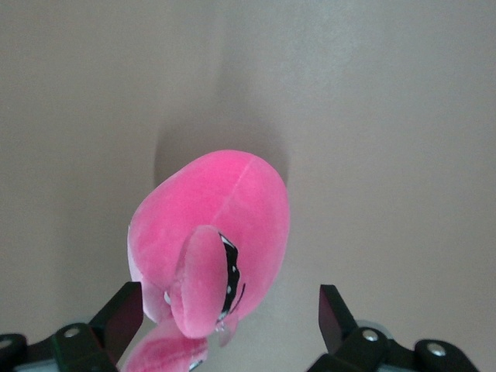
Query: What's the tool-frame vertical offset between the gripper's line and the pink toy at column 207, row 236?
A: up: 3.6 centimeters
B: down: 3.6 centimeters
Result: A
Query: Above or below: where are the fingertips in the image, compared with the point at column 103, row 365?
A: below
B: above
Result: B
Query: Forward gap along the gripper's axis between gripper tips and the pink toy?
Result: 0.5 centimeters
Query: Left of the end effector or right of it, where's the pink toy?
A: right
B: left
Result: B
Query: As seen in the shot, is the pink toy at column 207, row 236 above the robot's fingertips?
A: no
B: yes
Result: B
